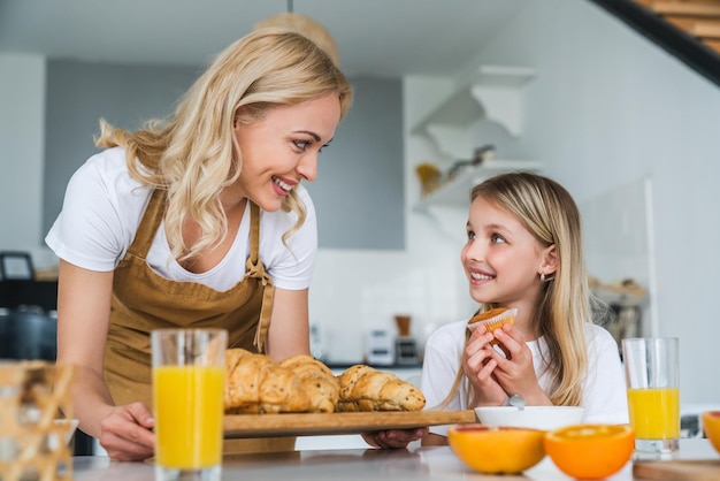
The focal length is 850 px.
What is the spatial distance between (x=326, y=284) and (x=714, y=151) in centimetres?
288

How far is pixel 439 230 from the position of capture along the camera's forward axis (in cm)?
542

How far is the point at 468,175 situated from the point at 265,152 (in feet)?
9.14

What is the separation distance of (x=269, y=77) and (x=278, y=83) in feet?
0.07

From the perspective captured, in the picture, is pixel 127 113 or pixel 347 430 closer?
pixel 347 430

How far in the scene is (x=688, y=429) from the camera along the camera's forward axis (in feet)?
7.25

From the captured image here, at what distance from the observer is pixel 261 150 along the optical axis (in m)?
1.57

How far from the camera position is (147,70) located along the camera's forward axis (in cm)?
524

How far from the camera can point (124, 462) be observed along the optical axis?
108 centimetres

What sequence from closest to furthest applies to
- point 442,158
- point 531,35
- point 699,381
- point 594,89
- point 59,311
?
1. point 59,311
2. point 699,381
3. point 594,89
4. point 531,35
5. point 442,158

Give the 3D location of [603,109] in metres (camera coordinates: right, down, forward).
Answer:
(1.02, -0.55, 3.55)

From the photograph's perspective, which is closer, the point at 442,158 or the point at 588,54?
the point at 588,54

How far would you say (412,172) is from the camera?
17.7 feet

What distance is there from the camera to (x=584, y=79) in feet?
12.3

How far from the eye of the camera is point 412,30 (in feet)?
15.7

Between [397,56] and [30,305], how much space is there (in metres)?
2.56

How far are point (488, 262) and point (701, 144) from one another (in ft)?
4.49

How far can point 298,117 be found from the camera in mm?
1555

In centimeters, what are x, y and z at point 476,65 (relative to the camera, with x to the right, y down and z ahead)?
(71, -107, 519)

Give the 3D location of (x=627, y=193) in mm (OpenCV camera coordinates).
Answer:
(1033, -180, 3283)

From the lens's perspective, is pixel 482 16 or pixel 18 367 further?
pixel 482 16

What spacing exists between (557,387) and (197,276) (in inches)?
29.8

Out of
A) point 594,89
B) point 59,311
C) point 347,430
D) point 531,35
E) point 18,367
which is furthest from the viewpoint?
point 531,35
